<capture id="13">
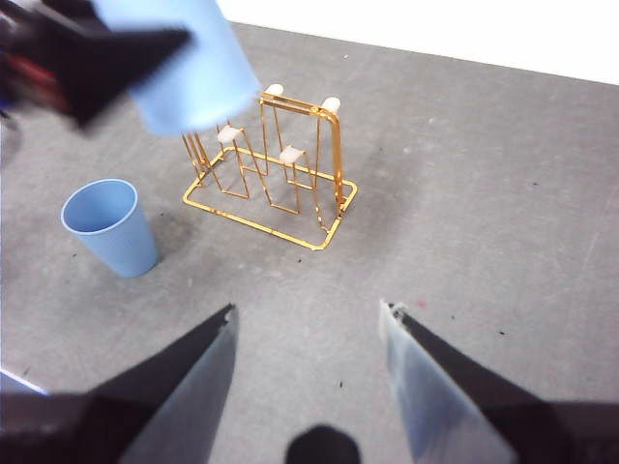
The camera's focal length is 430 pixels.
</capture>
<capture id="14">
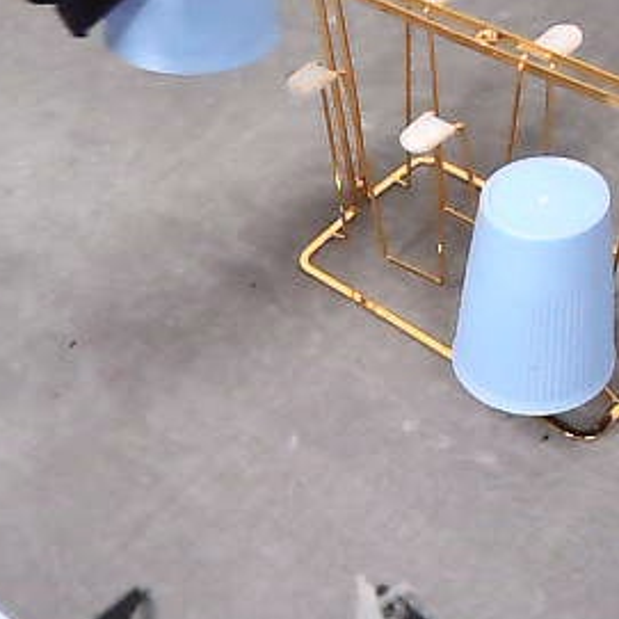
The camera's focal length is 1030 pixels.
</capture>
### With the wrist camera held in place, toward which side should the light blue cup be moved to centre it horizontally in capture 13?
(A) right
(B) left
A

